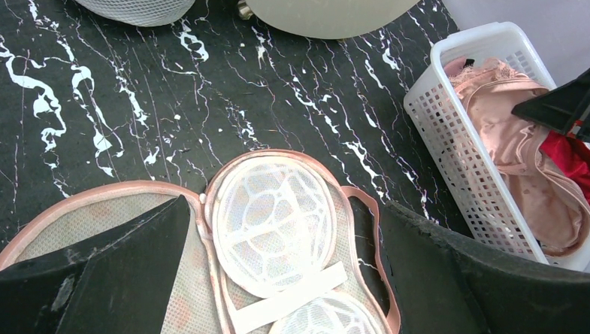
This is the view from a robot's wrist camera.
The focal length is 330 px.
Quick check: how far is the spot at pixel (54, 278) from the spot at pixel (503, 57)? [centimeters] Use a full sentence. The spot at pixel (503, 57) lies at a distance from the spot at pixel (54, 278) of about 67.5 cm.
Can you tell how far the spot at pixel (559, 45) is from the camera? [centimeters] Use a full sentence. Relative to the camera, the spot at pixel (559, 45) sits at a depth of 59.0 cm.
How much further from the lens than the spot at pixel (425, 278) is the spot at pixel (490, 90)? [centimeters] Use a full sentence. The depth of the spot at pixel (490, 90) exceeds that of the spot at pixel (425, 278) by 33.5 cm.
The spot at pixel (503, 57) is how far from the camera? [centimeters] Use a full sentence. The spot at pixel (503, 57) has a depth from the camera of 56.1 cm.
